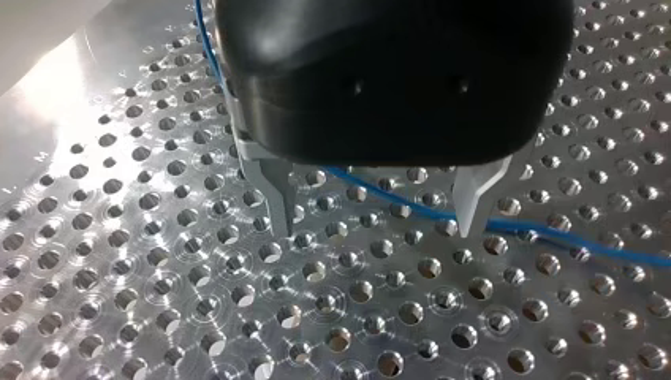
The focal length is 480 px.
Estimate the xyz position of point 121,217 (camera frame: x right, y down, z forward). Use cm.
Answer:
(-9.4, 0.5, 20.6)

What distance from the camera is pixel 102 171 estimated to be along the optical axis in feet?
0.722

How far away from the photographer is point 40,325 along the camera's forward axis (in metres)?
0.182

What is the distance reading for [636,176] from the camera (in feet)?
0.673

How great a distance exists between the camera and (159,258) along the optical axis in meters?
0.195

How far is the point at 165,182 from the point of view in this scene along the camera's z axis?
0.215 metres

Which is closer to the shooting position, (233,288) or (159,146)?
(233,288)

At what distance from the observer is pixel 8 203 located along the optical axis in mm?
213

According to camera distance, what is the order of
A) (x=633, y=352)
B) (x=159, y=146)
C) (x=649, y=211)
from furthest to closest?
1. (x=159, y=146)
2. (x=649, y=211)
3. (x=633, y=352)

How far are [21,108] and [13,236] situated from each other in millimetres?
78

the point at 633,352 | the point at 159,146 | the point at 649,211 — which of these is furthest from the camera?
the point at 159,146

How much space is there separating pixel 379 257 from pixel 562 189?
8.4 centimetres

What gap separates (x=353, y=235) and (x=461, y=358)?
0.204 ft

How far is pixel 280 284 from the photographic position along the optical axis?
18.6 centimetres

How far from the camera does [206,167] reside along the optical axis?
219mm

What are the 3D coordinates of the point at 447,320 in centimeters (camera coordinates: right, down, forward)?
(3.9, 4.2, 17.6)

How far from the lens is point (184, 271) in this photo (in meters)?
0.191

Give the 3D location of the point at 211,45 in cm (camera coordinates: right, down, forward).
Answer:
(-7.0, -8.7, 26.2)

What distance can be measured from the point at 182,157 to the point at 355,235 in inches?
3.53

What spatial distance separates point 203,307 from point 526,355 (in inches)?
4.68

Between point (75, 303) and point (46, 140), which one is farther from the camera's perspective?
point (46, 140)

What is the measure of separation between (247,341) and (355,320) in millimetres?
40

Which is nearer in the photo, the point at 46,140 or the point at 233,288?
the point at 233,288
